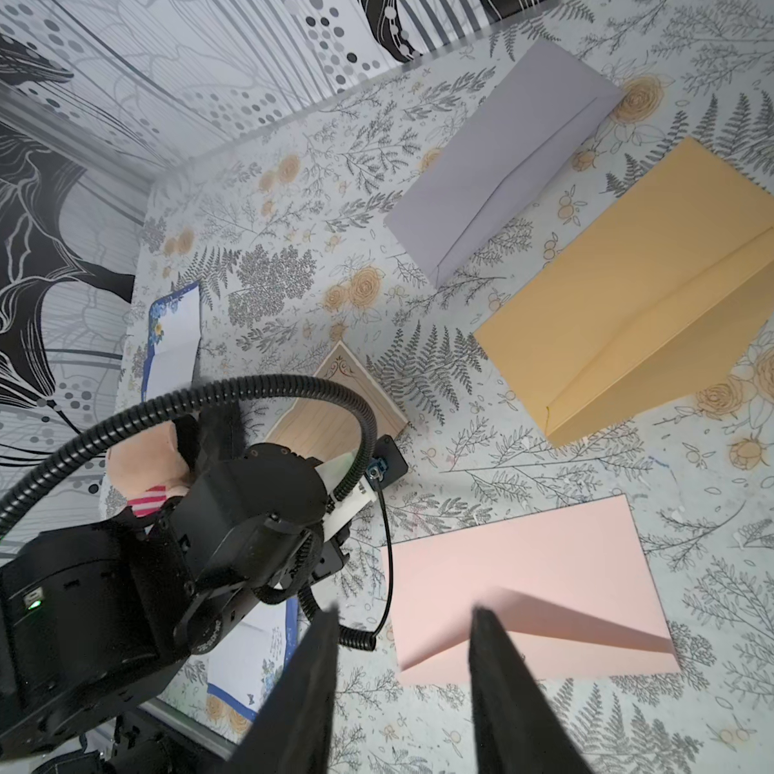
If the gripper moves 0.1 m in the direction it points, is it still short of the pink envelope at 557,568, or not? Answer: Yes
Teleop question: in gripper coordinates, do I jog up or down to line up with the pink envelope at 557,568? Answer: down
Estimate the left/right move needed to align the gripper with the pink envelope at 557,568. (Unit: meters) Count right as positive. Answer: +0.118
